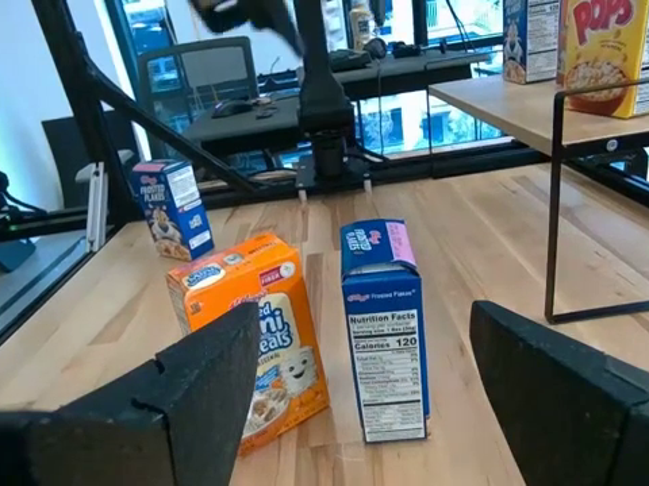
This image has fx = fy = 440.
The estimated depth of the spot at x=621, y=230 from the camera is 479 millimeters.
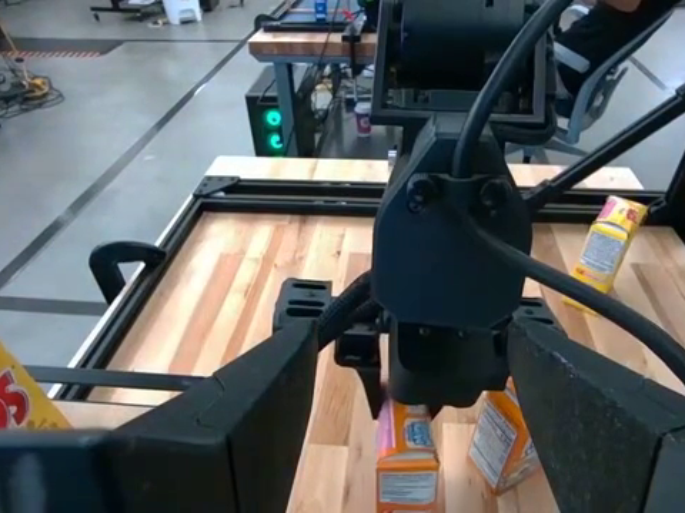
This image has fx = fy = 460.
The estimated depth of the spot at x=276, y=344 from the camera is 90 millimeters.
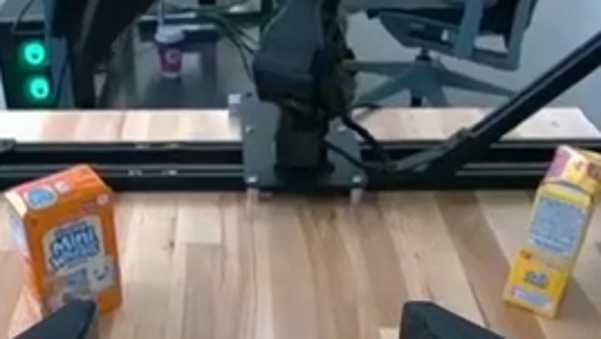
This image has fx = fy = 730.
The estimated depth of the spot at x=433, y=3 from the camera is 1817 millimeters.
